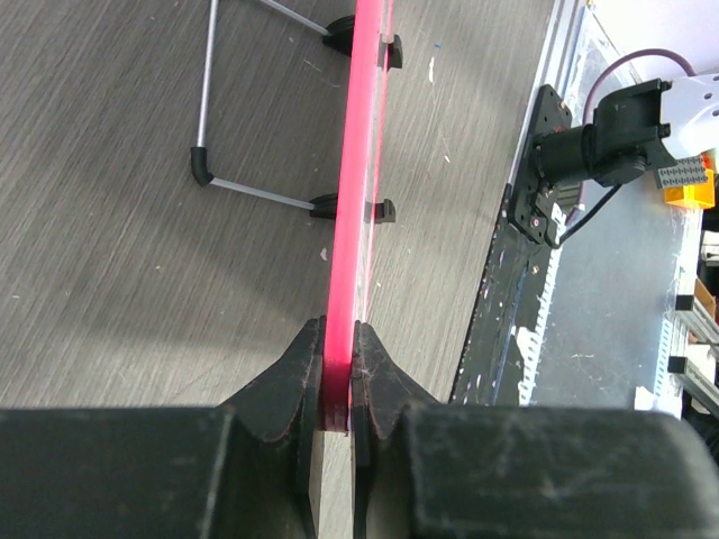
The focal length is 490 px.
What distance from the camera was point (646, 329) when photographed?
30.71 inches

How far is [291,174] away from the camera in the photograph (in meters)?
0.373

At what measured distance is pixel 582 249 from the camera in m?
0.659

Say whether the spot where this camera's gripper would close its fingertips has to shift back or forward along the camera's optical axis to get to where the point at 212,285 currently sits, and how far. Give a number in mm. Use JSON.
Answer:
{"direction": "forward", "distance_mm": 179}

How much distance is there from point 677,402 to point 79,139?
959 mm

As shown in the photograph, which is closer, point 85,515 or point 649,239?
point 85,515

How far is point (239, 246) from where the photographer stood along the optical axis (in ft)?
1.123

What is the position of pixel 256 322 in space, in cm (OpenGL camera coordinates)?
(-7.4, -3.9, -34.8)

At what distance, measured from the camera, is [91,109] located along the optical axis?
0.934 feet

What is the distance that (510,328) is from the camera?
0.545 meters

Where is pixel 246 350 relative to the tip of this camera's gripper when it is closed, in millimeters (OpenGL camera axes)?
(-73, -39, -193)

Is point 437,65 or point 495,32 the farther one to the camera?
point 495,32

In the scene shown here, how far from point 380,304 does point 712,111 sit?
341 mm

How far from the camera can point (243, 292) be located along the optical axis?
1.123 feet

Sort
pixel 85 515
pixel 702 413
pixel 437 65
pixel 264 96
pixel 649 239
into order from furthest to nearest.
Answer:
pixel 702 413, pixel 649 239, pixel 437 65, pixel 264 96, pixel 85 515

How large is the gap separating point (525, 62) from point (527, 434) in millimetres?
649

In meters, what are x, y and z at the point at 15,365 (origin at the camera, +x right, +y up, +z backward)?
(-0.187, -0.052, -0.254)

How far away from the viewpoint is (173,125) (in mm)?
316

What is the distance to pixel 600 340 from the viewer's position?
67.9 centimetres

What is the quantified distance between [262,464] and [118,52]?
322mm

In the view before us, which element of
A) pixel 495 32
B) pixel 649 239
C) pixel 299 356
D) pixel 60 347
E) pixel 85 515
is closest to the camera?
pixel 85 515

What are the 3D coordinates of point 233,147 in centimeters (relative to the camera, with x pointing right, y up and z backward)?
(-9.0, 8.7, -34.3)

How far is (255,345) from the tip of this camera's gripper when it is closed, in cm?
21.1

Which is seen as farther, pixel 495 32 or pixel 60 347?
pixel 495 32

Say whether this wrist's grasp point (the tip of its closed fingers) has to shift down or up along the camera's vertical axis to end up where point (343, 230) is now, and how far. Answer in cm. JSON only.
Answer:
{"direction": "up", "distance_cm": 2.8}

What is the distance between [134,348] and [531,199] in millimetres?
456

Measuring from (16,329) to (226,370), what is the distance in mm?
127
